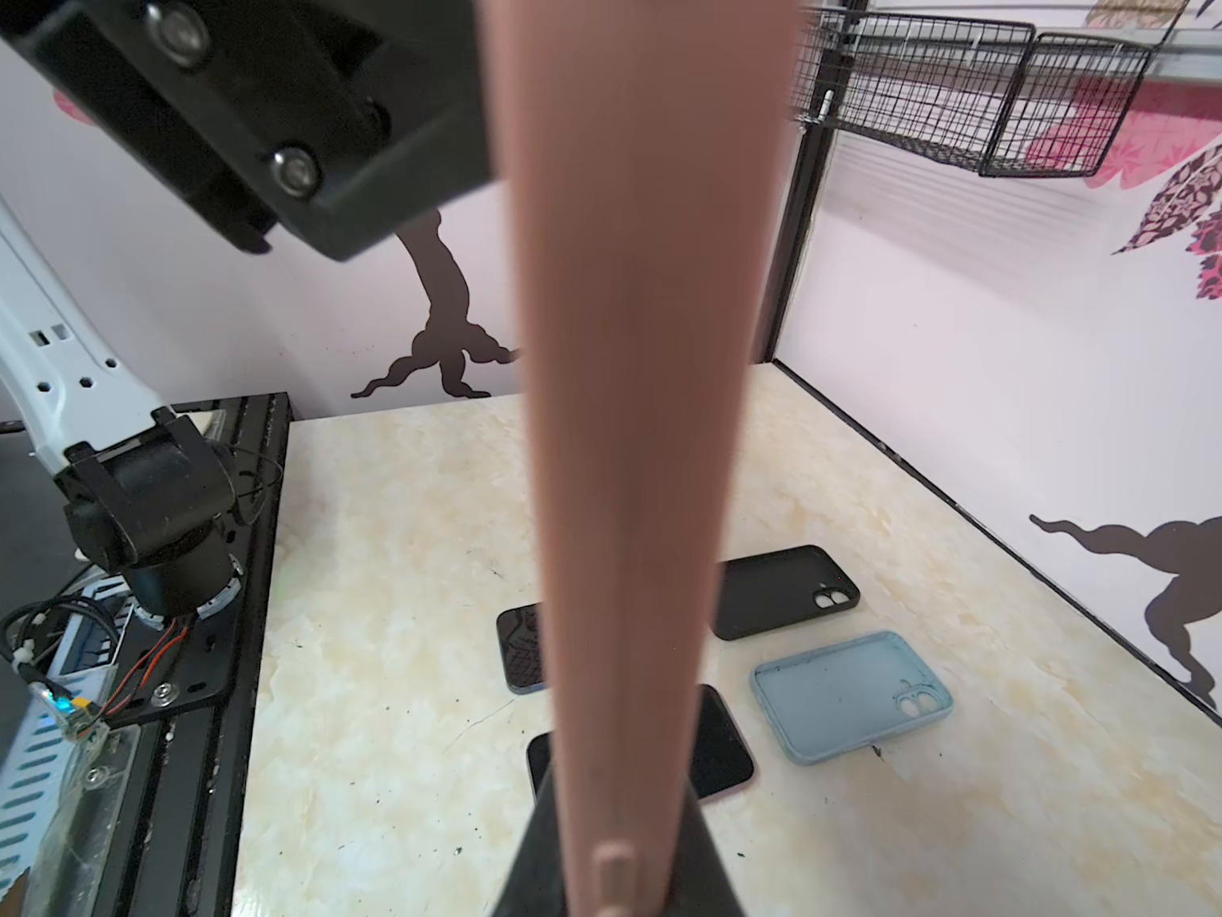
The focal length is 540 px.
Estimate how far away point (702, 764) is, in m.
0.366
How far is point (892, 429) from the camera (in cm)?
74.0
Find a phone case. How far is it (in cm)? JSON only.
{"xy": [788, 587], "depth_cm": 50.0}
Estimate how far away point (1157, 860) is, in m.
0.353
